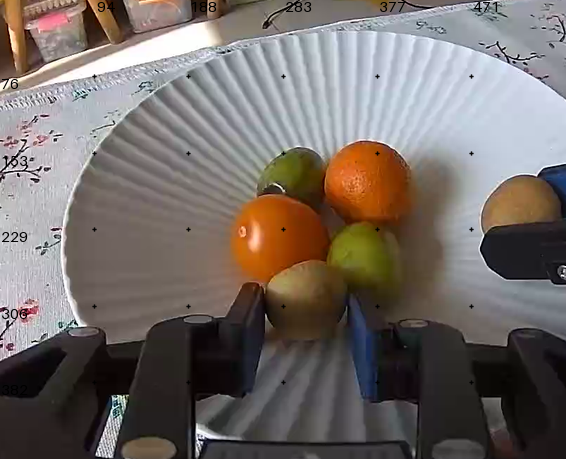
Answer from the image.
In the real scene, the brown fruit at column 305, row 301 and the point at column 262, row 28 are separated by nine hundred ninety-five millimetres, point to point.
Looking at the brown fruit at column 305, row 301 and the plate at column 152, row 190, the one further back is the plate.
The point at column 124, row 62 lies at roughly one thousand millimetres from the camera.
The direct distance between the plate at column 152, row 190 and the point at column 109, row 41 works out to nine hundred eighty-seven millimetres.
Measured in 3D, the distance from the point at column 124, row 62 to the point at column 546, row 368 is one thousand fifty-six millimetres.
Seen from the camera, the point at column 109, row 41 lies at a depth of one thousand fifty-three millimetres.
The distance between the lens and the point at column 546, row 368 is eighty millimetres.
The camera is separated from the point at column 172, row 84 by two hundred thirty-seven millimetres.
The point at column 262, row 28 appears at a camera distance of one thousand forty millimetres.
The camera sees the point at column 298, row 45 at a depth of two hundred fifty-two millimetres.
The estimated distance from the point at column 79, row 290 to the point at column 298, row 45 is one hundred sixty-two millimetres.
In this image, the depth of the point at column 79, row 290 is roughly one hundred sixty-one millimetres.
